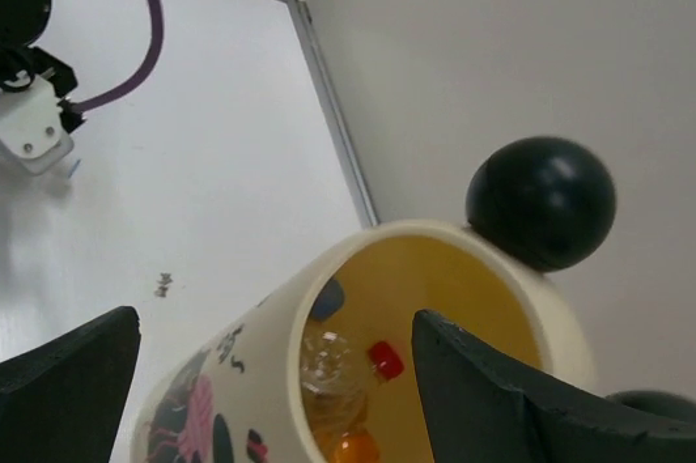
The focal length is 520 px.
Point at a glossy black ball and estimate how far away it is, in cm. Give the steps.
Position in the image: (540, 199)
Edges: (487, 161), (604, 239)
Size in pixels = sqrt((604 - 487)**2 + (239 - 161)**2) = 141 px
Actual size ~ 6.8 cm
Distance from the camera = focal length * actual size / size in pixels = 520 * 6.8 / 141 = 25.1 cm
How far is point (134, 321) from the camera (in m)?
0.148
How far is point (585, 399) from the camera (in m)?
0.084
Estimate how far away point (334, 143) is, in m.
0.799
